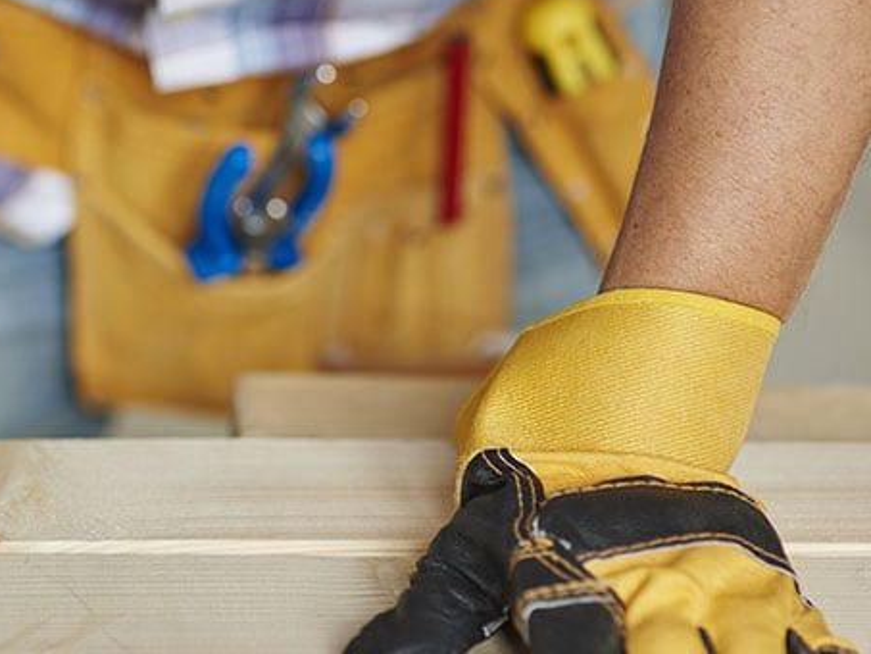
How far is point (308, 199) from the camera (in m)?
1.538
